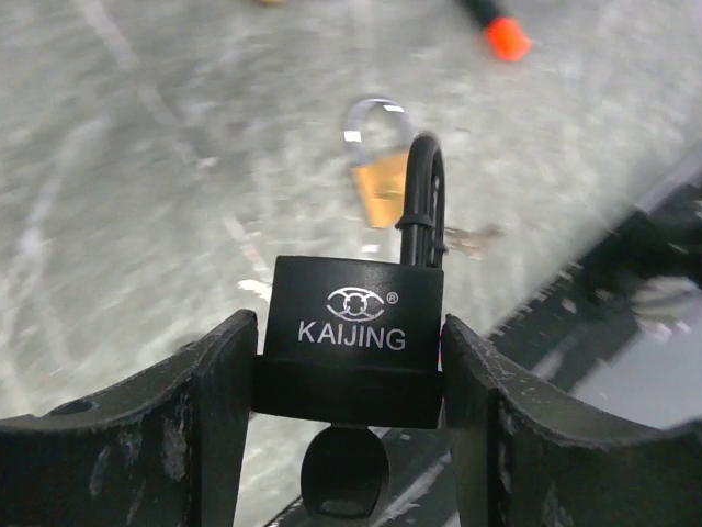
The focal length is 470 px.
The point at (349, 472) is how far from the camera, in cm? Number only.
13.9

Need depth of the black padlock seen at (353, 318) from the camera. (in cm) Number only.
13.7

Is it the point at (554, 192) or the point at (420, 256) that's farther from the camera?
point at (554, 192)

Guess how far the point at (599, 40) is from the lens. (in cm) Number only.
48.7

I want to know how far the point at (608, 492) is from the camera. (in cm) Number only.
4.8

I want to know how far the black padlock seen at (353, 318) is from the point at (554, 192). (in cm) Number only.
40.0

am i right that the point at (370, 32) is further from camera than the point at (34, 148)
yep

